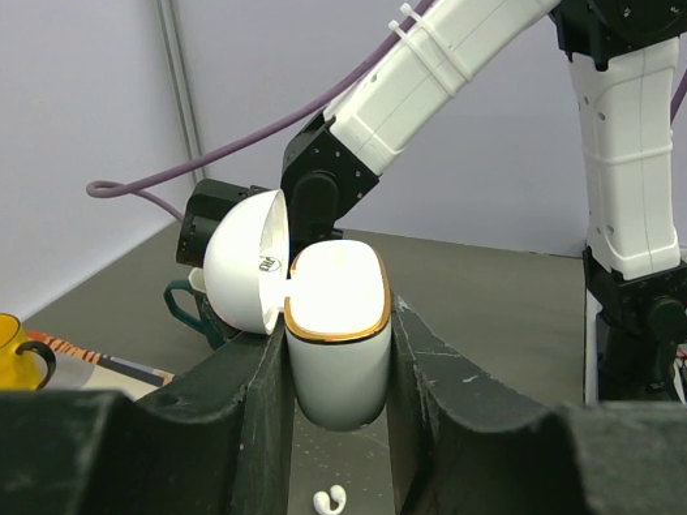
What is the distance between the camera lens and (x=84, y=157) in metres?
0.784

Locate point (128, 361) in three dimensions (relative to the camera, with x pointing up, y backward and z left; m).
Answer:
(-0.121, -0.589, 0.249)

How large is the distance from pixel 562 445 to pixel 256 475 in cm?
5.7

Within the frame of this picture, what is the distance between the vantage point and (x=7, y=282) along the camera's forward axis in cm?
69.8

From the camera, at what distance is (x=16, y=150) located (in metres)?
0.682

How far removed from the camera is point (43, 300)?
74.3cm

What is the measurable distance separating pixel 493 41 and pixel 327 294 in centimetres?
29.2

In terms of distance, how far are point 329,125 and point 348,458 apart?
0.302 m

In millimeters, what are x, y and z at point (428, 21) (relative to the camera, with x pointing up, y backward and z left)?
(160, -339, -57)

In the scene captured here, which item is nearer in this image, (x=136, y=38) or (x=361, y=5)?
(x=361, y=5)

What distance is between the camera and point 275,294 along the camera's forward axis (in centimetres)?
11.9

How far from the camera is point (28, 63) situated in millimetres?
678

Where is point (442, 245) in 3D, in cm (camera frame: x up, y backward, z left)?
(1.9, -81.0, -15.7)

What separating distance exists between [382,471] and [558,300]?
346mm

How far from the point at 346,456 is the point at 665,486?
47.7 centimetres

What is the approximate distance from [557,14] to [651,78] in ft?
0.273

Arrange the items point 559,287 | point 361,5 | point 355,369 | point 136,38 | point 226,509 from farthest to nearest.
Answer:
point 136,38 > point 361,5 > point 559,287 > point 355,369 > point 226,509

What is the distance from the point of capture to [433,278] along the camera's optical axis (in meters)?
0.730

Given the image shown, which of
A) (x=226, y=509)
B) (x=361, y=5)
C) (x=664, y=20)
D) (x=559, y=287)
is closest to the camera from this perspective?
(x=226, y=509)

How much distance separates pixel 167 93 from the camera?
0.928m

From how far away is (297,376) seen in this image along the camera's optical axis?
117 millimetres

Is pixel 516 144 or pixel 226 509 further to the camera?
pixel 516 144

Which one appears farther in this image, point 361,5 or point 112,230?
point 112,230
